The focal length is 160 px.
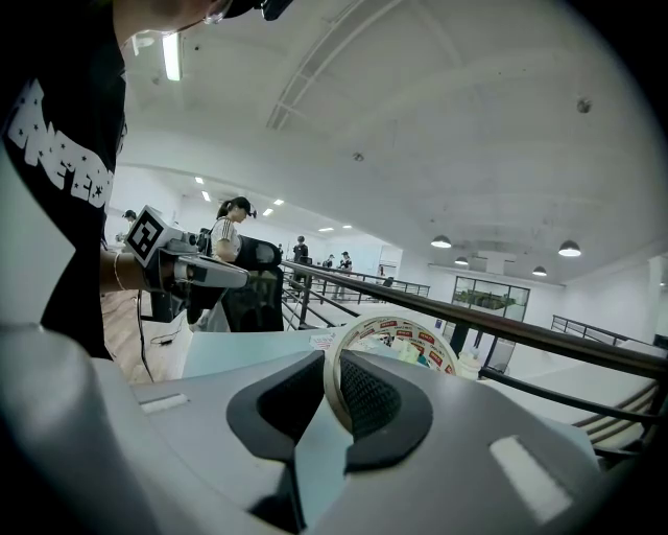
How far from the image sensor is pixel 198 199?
501.0 cm

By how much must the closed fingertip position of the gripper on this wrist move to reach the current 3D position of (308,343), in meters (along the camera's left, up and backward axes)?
(0.095, -0.257, -0.530)

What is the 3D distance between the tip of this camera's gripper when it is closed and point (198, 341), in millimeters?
604

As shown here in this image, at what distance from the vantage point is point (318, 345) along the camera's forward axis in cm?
58.2

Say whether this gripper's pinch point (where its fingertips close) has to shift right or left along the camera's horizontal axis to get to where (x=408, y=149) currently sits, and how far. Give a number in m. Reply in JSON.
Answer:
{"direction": "right", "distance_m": 1.497}

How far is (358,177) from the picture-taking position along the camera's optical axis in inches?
139.08

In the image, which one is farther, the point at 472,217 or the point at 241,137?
the point at 472,217

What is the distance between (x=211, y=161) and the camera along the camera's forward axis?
2198 mm

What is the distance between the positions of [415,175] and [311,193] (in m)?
2.467

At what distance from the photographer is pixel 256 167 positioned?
2.666 meters

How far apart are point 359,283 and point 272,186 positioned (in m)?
3.022

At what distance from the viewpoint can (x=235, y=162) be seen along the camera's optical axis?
2.431 m

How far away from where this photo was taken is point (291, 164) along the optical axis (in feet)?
9.515

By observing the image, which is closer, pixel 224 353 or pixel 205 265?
pixel 205 265

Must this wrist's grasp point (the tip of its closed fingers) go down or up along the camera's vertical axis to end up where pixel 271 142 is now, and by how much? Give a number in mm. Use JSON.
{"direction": "up", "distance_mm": 2594}

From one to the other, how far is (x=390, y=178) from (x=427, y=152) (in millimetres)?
1133

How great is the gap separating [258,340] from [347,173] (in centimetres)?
389.0

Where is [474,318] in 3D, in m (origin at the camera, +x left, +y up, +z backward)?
(-0.573, -0.191, -0.496)

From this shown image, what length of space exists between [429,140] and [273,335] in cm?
362.2

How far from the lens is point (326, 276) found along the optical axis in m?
1.420

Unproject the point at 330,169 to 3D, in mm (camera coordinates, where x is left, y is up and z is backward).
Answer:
(46, 2298, -3231)

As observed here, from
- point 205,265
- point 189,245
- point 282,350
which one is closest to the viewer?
point 205,265

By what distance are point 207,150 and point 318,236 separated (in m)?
4.613

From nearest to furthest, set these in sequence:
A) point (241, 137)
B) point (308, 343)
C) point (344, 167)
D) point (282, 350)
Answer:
1. point (282, 350)
2. point (308, 343)
3. point (241, 137)
4. point (344, 167)

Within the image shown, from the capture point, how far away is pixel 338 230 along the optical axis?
6.136 metres

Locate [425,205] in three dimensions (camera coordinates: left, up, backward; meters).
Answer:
(-2.759, 1.945, -4.096)

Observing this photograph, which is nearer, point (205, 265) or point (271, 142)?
point (205, 265)
